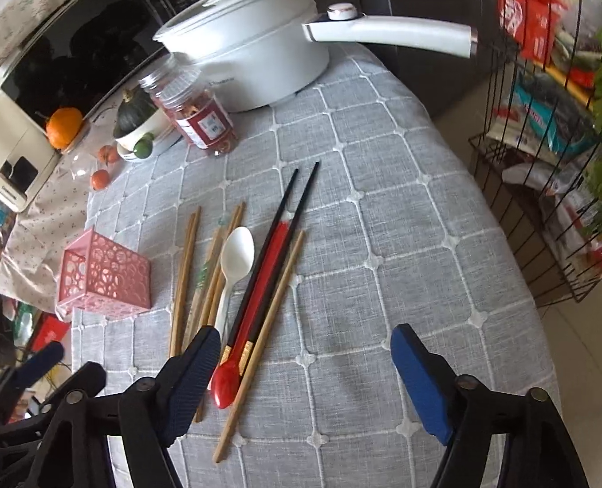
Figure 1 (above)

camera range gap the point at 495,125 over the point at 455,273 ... 91 millimetres
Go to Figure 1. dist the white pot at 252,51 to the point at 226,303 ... 288 millimetres
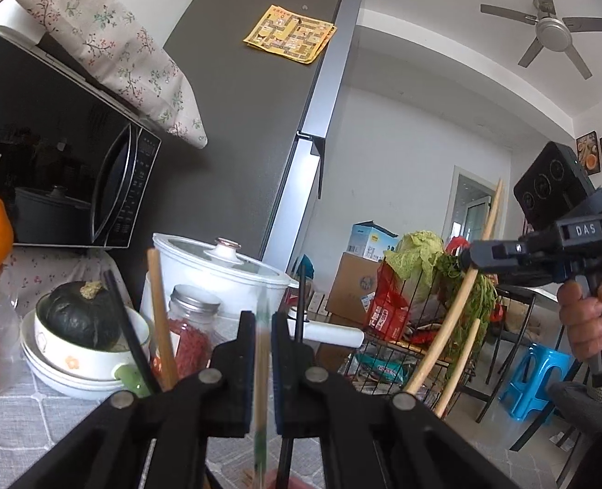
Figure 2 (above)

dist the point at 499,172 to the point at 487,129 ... 545 millimetres
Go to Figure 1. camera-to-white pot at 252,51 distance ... 264 millimetres
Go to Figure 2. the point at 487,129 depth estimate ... 2614 millimetres
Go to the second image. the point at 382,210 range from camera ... 2900 millimetres
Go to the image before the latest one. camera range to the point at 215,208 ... 307 millimetres
